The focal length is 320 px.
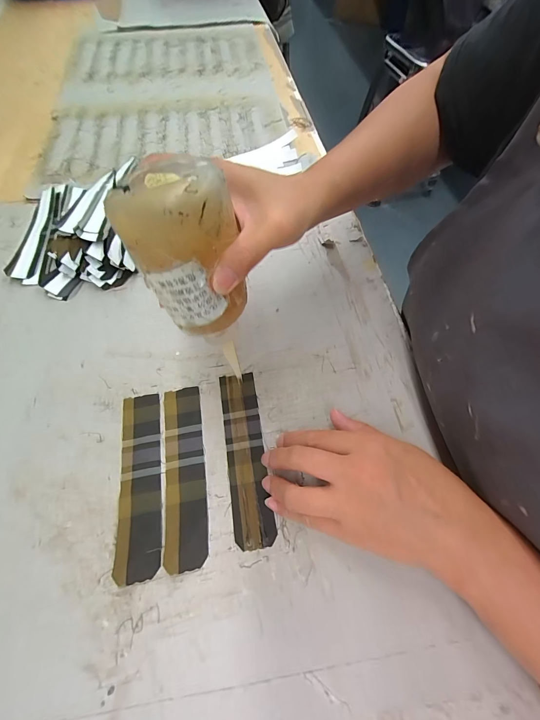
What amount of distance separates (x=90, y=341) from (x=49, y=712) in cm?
26.8

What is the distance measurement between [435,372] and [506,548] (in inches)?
4.64

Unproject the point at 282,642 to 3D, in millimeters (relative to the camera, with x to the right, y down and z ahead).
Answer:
(9, 186, 208)

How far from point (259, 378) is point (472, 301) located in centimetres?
17.8

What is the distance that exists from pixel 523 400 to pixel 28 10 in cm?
111.3

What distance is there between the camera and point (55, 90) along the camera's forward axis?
20.82 inches

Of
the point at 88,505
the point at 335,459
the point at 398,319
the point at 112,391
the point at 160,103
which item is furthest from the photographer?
the point at 160,103

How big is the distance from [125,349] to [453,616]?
33.7 cm

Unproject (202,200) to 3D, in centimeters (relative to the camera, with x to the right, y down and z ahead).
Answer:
(-3.3, -7.9, 15.7)

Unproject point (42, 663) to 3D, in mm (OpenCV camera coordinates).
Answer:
(-146, 195, 203)

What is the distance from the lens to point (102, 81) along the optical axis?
1.823 ft

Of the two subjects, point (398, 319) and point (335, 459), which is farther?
point (398, 319)

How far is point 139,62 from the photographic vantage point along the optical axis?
57.6 centimetres

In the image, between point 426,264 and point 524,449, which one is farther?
point 426,264

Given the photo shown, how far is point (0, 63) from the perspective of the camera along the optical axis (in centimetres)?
56.8

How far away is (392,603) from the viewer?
21.6cm

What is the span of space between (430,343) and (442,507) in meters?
0.122

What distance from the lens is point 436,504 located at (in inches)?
7.63

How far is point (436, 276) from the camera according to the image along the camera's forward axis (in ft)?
0.789

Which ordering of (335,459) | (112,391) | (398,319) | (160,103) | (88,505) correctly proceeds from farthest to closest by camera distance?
(160,103) → (398,319) → (112,391) → (88,505) → (335,459)

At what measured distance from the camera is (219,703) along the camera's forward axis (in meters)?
0.193

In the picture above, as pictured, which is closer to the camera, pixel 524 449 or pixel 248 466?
pixel 524 449

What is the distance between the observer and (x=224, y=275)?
19.1 centimetres
